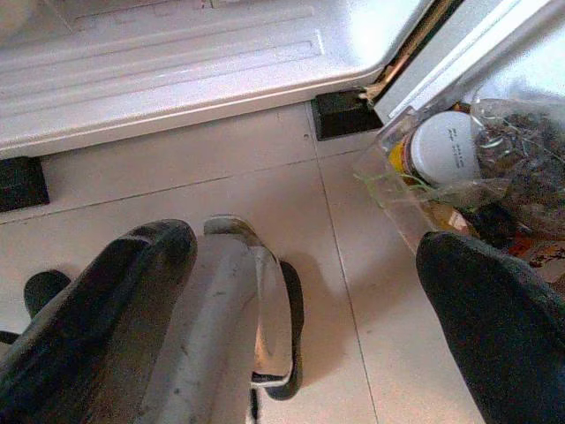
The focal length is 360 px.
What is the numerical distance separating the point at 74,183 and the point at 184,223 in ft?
1.78

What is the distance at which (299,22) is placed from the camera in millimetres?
470

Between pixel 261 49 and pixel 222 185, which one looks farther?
pixel 222 185

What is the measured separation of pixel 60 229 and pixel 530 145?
0.61 meters

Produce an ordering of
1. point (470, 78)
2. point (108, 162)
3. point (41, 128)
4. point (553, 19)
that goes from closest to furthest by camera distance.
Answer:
1. point (553, 19)
2. point (470, 78)
3. point (41, 128)
4. point (108, 162)

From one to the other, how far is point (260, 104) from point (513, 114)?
313 mm

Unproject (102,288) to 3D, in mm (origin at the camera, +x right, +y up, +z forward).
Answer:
(-31, -14, 63)

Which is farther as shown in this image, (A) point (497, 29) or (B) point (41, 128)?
(B) point (41, 128)

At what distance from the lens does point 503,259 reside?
7.4 cm

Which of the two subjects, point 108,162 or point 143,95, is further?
point 108,162

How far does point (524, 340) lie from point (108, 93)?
1.667ft

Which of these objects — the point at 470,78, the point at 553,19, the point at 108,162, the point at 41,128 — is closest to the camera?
the point at 553,19

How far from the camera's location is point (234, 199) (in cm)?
56.7

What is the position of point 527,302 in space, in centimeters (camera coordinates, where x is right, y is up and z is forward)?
(4.4, -1.7, 6.3)

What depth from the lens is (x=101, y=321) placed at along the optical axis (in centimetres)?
5.9

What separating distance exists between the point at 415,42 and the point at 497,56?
0.357 feet

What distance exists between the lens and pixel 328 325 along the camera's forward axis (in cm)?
56.0

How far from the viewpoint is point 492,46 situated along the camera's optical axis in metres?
0.27

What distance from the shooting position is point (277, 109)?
57.3cm

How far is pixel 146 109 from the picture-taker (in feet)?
1.52

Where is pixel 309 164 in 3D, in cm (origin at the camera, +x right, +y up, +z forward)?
(4.5, 7.0, 57.4)

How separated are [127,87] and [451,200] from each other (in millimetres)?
407

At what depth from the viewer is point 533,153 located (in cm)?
25.8
